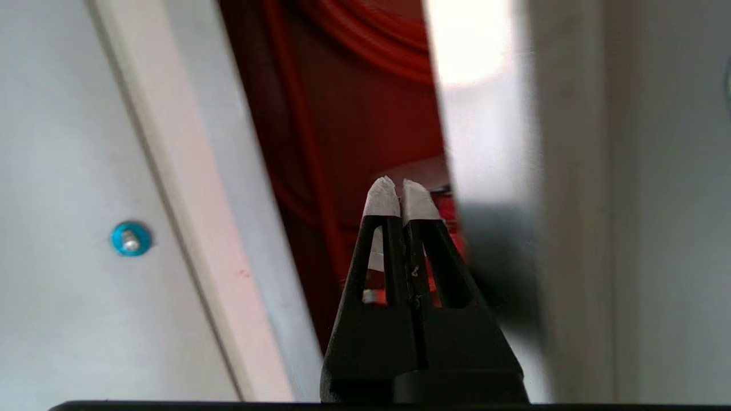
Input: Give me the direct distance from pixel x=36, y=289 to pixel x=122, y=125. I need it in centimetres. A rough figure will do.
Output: The vector from pixel x=36, y=289 to pixel x=122, y=125 has a length of 24 centimetres.
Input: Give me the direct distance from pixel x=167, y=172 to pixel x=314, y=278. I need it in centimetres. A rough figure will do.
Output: The vector from pixel x=167, y=172 to pixel x=314, y=278 has a length of 22 centimetres.
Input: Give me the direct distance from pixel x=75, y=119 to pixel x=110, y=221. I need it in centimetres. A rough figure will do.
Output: The vector from pixel x=75, y=119 to pixel x=110, y=221 has a length of 13 centimetres.
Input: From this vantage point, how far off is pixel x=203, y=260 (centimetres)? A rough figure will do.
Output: The estimated depth of pixel x=203, y=260 from the camera is 48 centimetres.
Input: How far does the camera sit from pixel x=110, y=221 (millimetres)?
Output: In camera coordinates, pixel x=110, y=221 has a depth of 472 millimetres.
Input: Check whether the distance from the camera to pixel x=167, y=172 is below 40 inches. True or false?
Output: true
